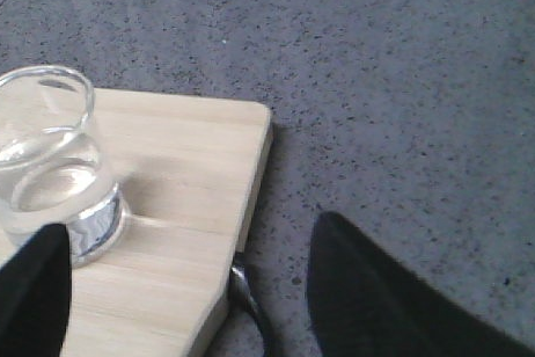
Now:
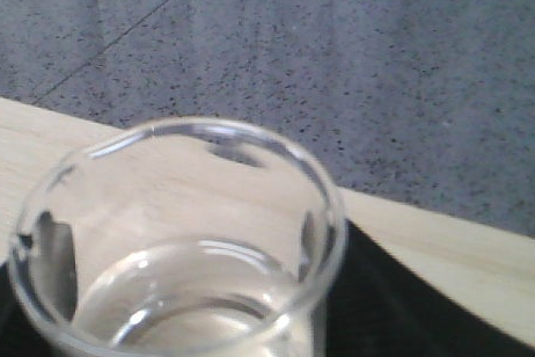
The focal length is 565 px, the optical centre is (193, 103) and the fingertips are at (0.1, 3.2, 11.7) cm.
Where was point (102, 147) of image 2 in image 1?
out of view
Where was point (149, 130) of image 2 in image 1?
[11, 75]
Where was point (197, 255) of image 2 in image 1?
[43, 136]
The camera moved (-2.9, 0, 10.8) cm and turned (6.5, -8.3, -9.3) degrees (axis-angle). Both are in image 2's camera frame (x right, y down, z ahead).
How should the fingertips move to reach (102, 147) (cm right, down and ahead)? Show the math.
Same point in image 1: out of view, so can't triangulate
Depth by eye ~ 11.0 cm
Right of the camera = (x - centre x) * depth / focal length = (102 - 193) * 11.0 / 565 = -1.8 cm
Down from the camera = (y - centre y) * depth / focal length = (147 - 103) * 11.0 / 565 = 0.9 cm
Offset = (right, down, depth) - fingertips = (-1.8, 0.9, 11.0) - (0.1, 3.2, 11.7) = (-1.9, -2.3, -0.7) cm
Would the fingertips close on that exact spot? no
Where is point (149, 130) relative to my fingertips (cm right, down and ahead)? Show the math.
Same point in image 1: (11, 75)
Lens distortion: small
Without the rotation = (11, 75) rotated by (-6.5, 8.3, 9.3) degrees = (99, 117)
Parallax in x = 99 - 149 = -50 px
Pixels from centre = 99 - 193 = -94 px
Depth = (focal length * move right - pixels from centre * move ahead) / parallax = (565 * (-2.9) - (-94) * 10.8) / (-50) = (-1638.5 - (-1015.2)) / (-50) = -623.3 / (-50) = 12.5 cm
Right of the camera = (x - centre x) * depth / focal length = (149 - 193) * 12.5 / 565 = -1.0 cm
Down from the camera = (y - centre y) * depth / focal length = (130 - 103) * 12.5 / 565 = 0.6 cm
Offset = (right, down, depth) - fingertips = (-1.0, 0.6, 12.5) - (0.1, 3.2, 11.7) = (-1.1, -2.6, 0.8) cm
Would the fingertips close on that exact spot? no
